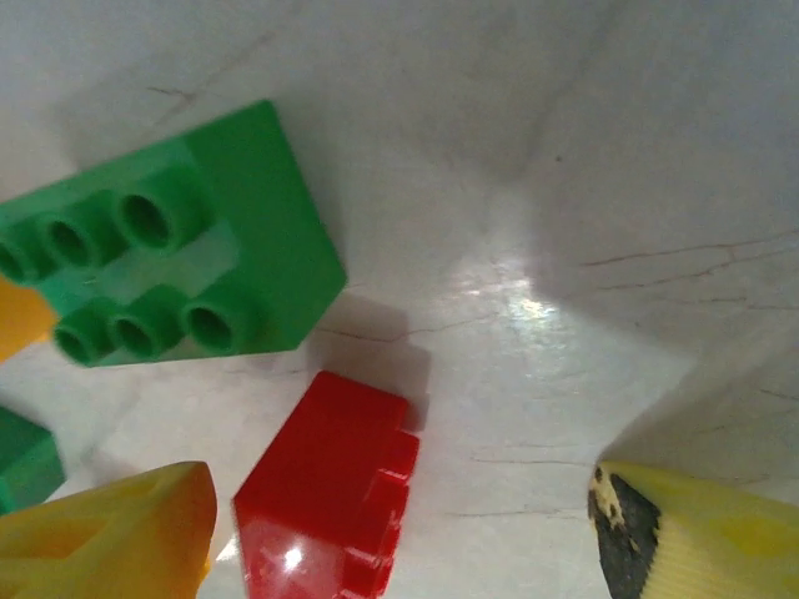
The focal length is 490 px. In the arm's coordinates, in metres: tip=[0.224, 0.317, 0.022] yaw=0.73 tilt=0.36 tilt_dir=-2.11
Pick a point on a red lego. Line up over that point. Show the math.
Red lego: at (327, 501)
Going straight down, the gripper lands at: (401, 486)
Error right in the image ≈ -0.007 m
Error up in the image ≈ 0.012 m (measured parallel to the ground, though from here the point appears below the landing spot)
Image right, in the arm's axes = (cos(yaw), sin(yaw)) = (cos(0.73), sin(0.73)) = (0.745, 0.667)
Image up, in the arm's axes = (-sin(yaw), cos(yaw)) = (-0.667, 0.745)
Move = error right · image right + error up · image up = -0.007 · (0.745, 0.667) + 0.012 · (-0.667, 0.745) = (-0.013, 0.004) m
New position = tip + move = (0.224, 0.317) + (-0.013, 0.004) = (0.211, 0.321) m
Distance to move = √((-0.013)² + 0.004²) = 0.014 m
Lined up before the move (within 0.02 m)? 0.014 < 0.02, so yes
